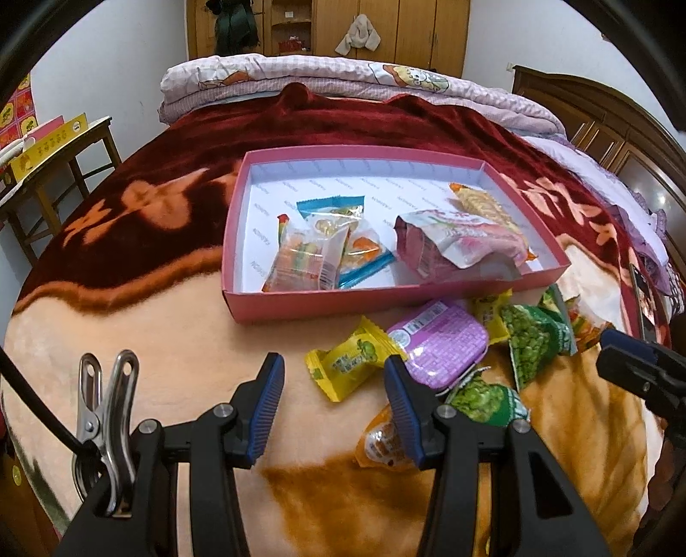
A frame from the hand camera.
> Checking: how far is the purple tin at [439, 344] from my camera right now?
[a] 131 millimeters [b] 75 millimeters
a
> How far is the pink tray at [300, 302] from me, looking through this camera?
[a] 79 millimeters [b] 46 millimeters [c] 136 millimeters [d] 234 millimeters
c
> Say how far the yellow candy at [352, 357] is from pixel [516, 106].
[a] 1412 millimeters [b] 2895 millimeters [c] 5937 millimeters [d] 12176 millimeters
a
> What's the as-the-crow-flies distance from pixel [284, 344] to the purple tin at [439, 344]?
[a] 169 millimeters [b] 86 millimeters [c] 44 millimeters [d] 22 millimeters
b
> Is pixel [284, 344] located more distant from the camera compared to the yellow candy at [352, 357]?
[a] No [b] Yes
b
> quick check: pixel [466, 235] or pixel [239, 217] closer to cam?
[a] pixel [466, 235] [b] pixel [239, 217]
a
